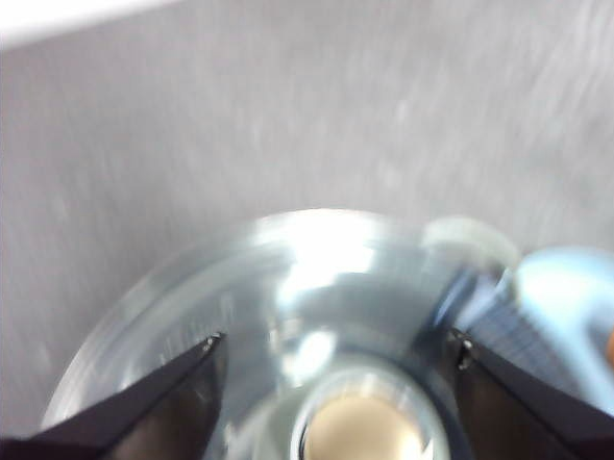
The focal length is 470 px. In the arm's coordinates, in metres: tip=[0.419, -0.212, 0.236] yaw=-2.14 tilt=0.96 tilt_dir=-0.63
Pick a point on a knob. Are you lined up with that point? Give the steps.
Knob: at (364, 443)
Spot straight below the gripper: (327, 390)
Offset right in the image ≈ 0.012 m
Offset up in the image ≈ -0.017 m
Image right, in the arm's axes = (cos(yaw), sin(yaw)) = (cos(-2.14), sin(-2.14)) = (-0.539, -0.842)
Image up, in the arm's axes = (-sin(yaw), cos(yaw)) = (0.842, -0.539)
Move = offset right × image right + offset up × image up = 0.012 × (-0.539, -0.842) + (-0.017) × (0.842, -0.539) = (-0.021, -0.001) m
Goal = tip + move = (0.419, -0.212) + (-0.021, -0.001) = (0.398, -0.213) m
Distance to move = √((-0.021)² + (-0.001)²) = 0.021 m
Lined up (within 0.02 m)? 0.021 ≥ 0.02, so no
